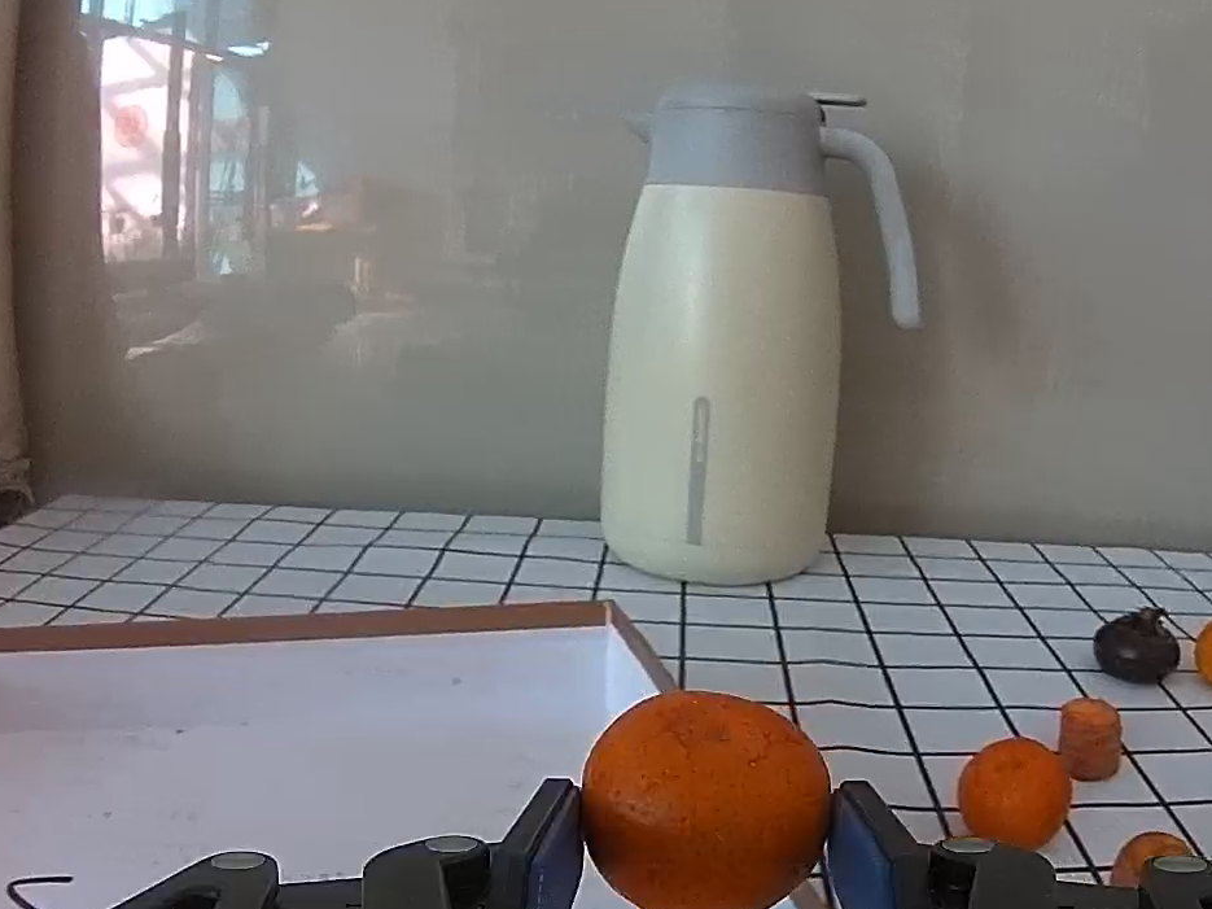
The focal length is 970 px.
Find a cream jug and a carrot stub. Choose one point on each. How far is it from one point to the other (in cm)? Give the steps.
Cream jug: pixel (722, 400), depth ≈ 50.5 cm
Carrot stub: pixel (1090, 737), depth ≈ 36.0 cm
Offset in the image plane ≈ 21.1 cm
Depth offset = 50.5 − 36.0 = 14.5 cm
Distance = √(offset in the image plane² + depth offset²) = √(21.1² + 14.5²) = 25.6 cm
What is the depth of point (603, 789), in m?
0.141
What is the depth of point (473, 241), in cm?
62.0
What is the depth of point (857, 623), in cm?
50.6
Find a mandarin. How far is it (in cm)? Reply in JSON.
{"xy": [1014, 789], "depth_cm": 30.6}
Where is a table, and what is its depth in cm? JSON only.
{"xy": [450, 568], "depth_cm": 54.1}
